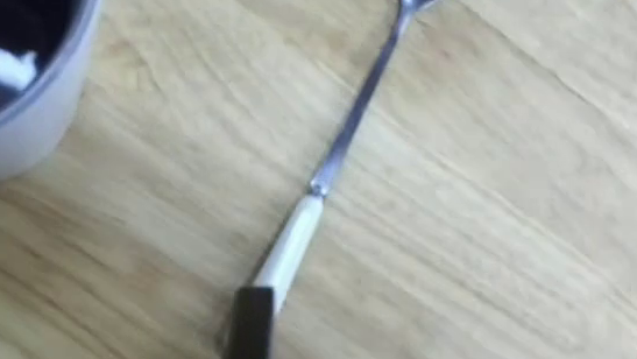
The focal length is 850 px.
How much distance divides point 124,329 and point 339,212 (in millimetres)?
85

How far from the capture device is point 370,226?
30.9 centimetres

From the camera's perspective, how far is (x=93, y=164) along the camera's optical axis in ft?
0.939

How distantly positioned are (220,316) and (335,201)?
2.28 inches

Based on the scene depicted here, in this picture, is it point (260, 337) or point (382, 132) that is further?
point (382, 132)

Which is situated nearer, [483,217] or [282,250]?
[282,250]

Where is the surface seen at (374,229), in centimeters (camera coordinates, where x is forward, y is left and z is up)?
(30.9, -2.0, -1.8)

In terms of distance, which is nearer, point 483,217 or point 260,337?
point 260,337

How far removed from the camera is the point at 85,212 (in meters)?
0.284

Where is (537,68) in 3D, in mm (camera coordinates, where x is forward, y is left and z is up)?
(330, -84, 42)

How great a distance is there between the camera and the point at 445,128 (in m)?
0.319

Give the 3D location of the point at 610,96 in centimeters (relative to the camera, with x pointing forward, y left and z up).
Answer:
(33.7, -11.4, 3.2)

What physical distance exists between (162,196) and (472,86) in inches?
4.81

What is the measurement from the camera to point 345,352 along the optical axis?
0.302 metres

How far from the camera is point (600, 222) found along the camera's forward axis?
33.2cm

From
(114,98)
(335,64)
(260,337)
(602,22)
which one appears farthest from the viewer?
(602,22)

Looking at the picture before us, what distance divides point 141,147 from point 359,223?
81mm

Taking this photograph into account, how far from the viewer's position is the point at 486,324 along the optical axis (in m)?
0.317

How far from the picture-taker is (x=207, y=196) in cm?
29.5

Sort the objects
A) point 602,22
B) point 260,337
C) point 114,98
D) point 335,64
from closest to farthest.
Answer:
point 260,337 < point 114,98 < point 335,64 < point 602,22

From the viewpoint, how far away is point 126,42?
0.292 meters

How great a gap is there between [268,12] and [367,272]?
0.324 ft
